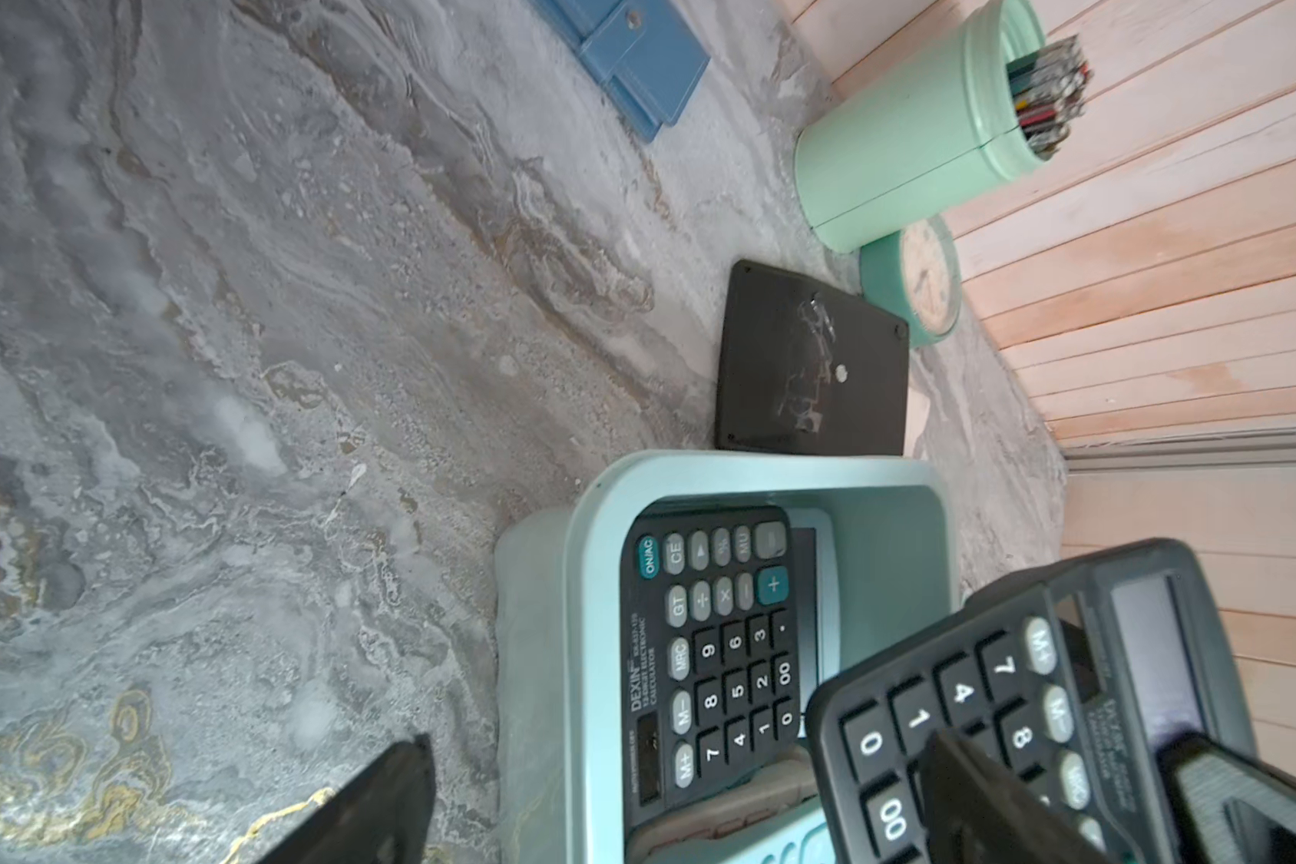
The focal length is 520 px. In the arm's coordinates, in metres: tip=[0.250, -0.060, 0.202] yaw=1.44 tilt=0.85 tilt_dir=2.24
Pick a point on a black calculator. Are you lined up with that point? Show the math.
Black calculator: pixel (718, 584)
Where the gripper would land, going straight down: (555, 684)
Gap right in the image ≈ 0.095 m
Gap up in the image ≈ 0.013 m
Image right, in the arm's axes = (cos(yaw), sin(yaw)) = (cos(1.44), sin(1.44)) = (0.130, 0.991)
Image up, in the arm's axes = (-sin(yaw), cos(yaw)) = (-0.991, 0.130)
Move = gap right · image right + gap up · image up = 0.095 · (0.130, 0.991) + 0.013 · (-0.991, 0.130) = (-0.001, 0.096) m
Goal = tip + move = (0.250, -0.060) + (-0.001, 0.096) = (0.249, 0.036) m
Distance to move = √((-0.001)² + 0.096²) = 0.096 m
Lined up (within 0.02 m)? 0.096 ≥ 0.02, so no
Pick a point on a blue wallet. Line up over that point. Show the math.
Blue wallet: pixel (636, 46)
Where the gripper would land, going straight down: (555, 684)
Gap right in the image ≈ 0.098 m
Gap up in the image ≈ 0.305 m
Image right, in the arm's axes = (cos(yaw), sin(yaw)) = (cos(1.44), sin(1.44)) = (0.130, 0.991)
Image up, in the arm's axes = (-sin(yaw), cos(yaw)) = (-0.991, 0.130)
Move = gap right · image right + gap up · image up = 0.098 · (0.130, 0.991) + 0.305 · (-0.991, 0.130) = (-0.290, 0.137) m
Goal = tip + move = (0.250, -0.060) + (-0.290, 0.137) = (-0.040, 0.077) m
Distance to move = √((-0.290)² + 0.137²) = 0.321 m
Already lined up (within 0.02 m)? 0.321 ≥ 0.02, so no
